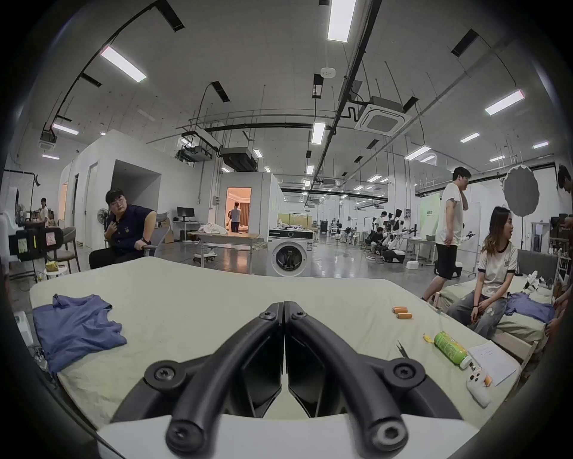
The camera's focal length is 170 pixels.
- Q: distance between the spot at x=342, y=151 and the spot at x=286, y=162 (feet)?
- About 10.5 feet apart.
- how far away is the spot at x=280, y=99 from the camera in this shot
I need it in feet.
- It's about 16.1 feet away.
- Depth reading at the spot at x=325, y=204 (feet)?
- Depth: 27.9 feet.
